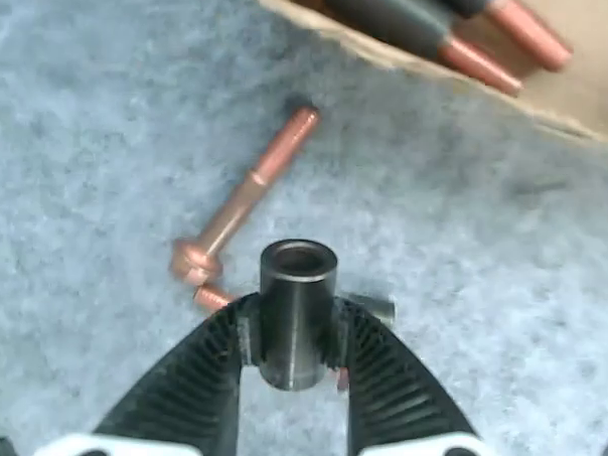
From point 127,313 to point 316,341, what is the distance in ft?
0.342

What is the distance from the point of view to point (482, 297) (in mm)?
172

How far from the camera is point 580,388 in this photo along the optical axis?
0.181 metres

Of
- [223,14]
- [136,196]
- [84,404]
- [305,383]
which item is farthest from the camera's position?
[84,404]

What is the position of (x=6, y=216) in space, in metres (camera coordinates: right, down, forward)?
(-0.113, -0.004, 0.176)

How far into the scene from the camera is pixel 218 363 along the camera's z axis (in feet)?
0.321

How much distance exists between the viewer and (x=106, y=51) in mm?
155

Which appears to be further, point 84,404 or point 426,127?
point 84,404

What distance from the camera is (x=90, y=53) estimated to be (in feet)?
0.511

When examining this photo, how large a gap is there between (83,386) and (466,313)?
16.1 centimetres

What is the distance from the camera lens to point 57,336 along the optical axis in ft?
0.625

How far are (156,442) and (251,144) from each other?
107 mm

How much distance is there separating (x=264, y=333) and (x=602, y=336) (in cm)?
14.0

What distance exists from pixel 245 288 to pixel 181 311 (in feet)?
0.091

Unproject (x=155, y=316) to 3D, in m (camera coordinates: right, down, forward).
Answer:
(-0.059, 0.035, 0.185)

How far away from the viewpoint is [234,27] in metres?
0.150

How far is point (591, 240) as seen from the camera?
163mm

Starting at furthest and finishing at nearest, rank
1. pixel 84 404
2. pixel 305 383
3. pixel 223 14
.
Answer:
1. pixel 84 404
2. pixel 223 14
3. pixel 305 383

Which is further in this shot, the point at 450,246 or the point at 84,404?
the point at 84,404

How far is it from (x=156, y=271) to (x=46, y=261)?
43 mm

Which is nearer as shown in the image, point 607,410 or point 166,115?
point 166,115

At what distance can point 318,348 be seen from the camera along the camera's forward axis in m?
0.114

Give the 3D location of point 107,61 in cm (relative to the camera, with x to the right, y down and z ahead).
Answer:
(-6.6, -5.6, 15.6)
